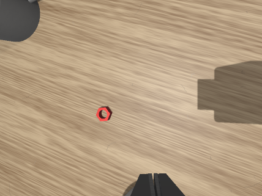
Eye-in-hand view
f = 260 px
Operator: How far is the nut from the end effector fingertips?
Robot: Around 9.3 inches
